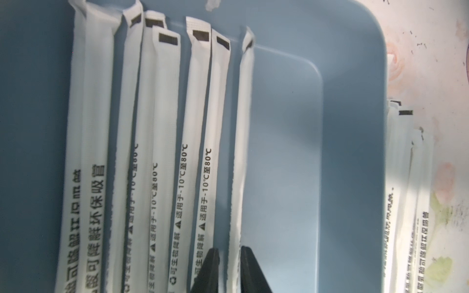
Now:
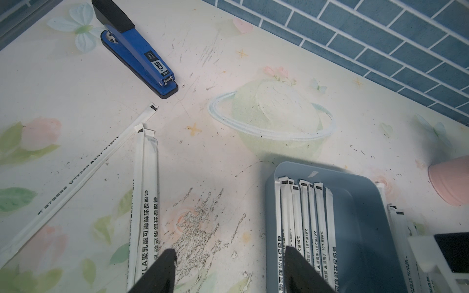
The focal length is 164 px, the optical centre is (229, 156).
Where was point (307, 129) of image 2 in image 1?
out of view
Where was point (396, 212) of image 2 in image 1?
[398, 112]
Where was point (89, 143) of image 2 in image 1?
out of view
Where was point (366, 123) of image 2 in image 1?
out of view
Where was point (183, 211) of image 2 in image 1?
out of view
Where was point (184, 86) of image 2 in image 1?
out of view
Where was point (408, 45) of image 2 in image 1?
out of view
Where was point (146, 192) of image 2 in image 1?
out of view
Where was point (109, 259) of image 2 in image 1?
out of view
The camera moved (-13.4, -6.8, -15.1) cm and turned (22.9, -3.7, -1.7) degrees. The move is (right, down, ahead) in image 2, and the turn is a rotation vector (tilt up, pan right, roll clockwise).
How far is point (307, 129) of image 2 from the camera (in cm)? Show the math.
Same point in image 1: out of view, so can't triangulate
Depth ≈ 32.8 cm
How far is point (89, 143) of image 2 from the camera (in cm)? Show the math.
Same point in image 1: out of view, so can't triangulate
Depth ≈ 21.8 cm
